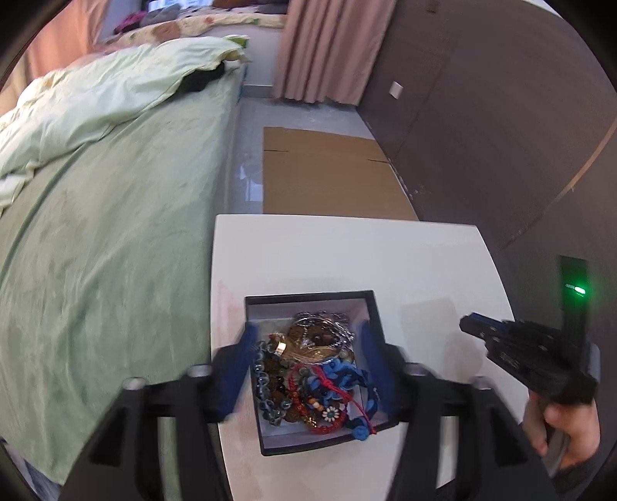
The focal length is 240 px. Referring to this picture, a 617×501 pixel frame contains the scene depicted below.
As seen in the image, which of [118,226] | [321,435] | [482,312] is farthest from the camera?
[482,312]

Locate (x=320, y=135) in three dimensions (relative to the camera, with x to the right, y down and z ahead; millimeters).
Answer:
(66, -730, 1204)

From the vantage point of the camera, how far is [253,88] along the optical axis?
125.8 centimetres

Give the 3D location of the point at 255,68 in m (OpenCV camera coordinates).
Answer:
(-0.354, -1.289, 1.130)

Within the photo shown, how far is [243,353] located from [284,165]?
3.417ft

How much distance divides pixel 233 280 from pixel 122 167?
30.0 centimetres

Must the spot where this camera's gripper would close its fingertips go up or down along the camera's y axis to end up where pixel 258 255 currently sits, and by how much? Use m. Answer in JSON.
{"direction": "up", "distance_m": 0.044}

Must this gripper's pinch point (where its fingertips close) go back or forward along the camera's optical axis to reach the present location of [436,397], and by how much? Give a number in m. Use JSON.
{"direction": "back", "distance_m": 0.067}

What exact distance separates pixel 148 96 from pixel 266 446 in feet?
2.15

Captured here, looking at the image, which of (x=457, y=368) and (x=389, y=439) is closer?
(x=389, y=439)

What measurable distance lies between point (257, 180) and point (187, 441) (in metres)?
1.00

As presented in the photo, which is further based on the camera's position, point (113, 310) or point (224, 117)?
point (224, 117)

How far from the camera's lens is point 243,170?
0.95m

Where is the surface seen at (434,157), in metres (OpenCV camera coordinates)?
(0.553, -0.471, 0.864)

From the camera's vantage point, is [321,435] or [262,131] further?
[262,131]

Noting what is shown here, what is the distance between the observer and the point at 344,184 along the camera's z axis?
102.4cm

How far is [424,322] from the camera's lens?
0.26 meters

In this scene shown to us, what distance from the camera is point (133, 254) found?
21.9 centimetres

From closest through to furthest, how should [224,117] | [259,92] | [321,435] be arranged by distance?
1. [321,435]
2. [224,117]
3. [259,92]

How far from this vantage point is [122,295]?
196 mm

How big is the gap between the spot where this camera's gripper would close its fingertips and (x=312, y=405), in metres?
0.08

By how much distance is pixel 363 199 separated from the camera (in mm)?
1002

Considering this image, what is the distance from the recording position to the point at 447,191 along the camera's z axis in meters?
0.82

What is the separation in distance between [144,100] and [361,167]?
1.02 meters

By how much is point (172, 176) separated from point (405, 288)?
35.6 centimetres

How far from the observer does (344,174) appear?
3.481ft

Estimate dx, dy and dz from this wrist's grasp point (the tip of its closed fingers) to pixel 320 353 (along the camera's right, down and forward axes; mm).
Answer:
(10, 40, 59)
